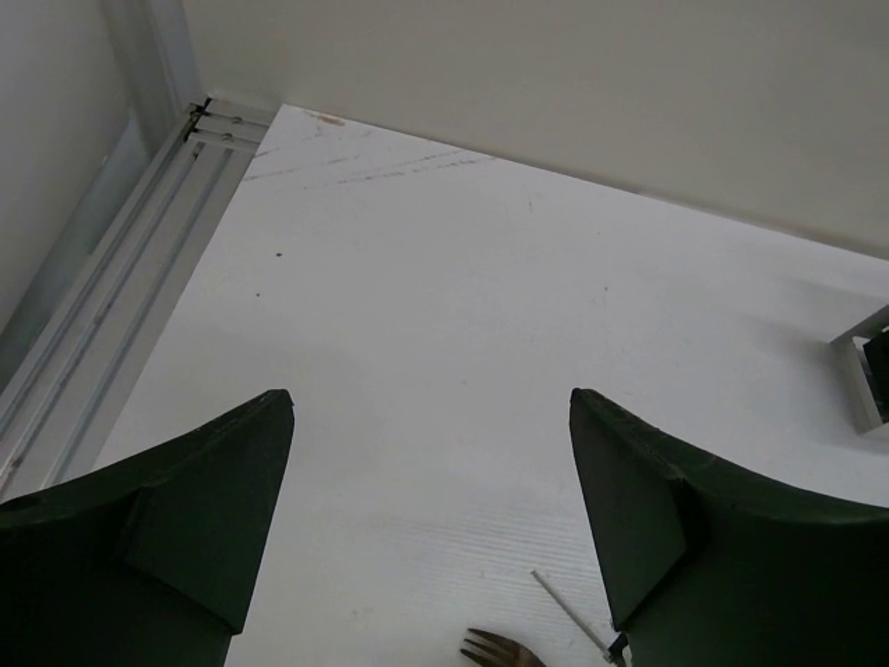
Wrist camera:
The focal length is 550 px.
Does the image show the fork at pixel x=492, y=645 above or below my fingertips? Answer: Below.
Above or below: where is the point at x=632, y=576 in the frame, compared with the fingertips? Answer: Below.
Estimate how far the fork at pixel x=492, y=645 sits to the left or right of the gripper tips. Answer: Right by 3.5 centimetres.
